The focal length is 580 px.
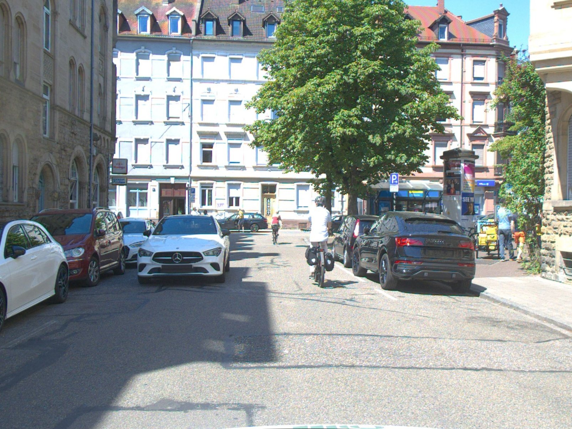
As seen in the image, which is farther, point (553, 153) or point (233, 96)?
point (233, 96)

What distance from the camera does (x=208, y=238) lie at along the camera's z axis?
12.5 m

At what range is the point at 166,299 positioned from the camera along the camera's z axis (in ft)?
33.2

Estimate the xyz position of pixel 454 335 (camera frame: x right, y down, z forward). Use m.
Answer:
(2.21, 1.51, 7.49)

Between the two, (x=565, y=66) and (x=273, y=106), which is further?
(x=273, y=106)

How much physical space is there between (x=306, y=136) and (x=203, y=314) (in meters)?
14.2

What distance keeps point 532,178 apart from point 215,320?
9.64 metres

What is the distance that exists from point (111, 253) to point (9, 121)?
325 inches

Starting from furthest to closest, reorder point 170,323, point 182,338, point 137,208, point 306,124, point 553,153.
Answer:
point 137,208 > point 306,124 > point 553,153 > point 170,323 > point 182,338

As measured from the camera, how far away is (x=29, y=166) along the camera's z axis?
20.6 meters

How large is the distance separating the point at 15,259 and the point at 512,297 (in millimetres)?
8626

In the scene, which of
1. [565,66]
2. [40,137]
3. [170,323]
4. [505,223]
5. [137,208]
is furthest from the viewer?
[137,208]

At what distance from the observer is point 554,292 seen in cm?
1119

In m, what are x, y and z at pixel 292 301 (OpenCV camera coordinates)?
(0.11, 1.39, 9.74)

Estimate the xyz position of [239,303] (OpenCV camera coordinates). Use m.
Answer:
(-0.76, 1.39, 9.54)

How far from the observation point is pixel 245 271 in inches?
595

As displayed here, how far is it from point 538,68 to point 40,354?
413 inches

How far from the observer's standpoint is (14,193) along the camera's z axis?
19.4 meters

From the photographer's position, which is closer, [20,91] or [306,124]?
[20,91]

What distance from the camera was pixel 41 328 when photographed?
26.2 feet

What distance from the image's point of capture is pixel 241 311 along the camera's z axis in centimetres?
869

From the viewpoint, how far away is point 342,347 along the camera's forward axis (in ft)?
21.3

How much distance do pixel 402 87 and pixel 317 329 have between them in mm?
15757
